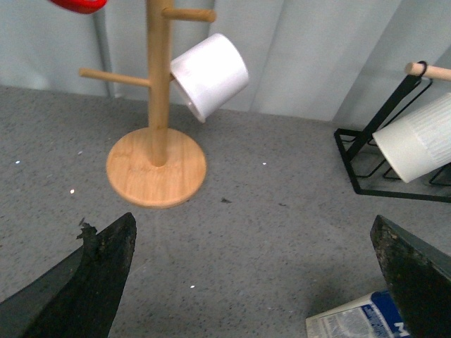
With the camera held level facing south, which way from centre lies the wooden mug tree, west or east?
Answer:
East.
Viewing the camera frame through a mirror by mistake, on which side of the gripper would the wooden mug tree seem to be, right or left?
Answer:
Right.
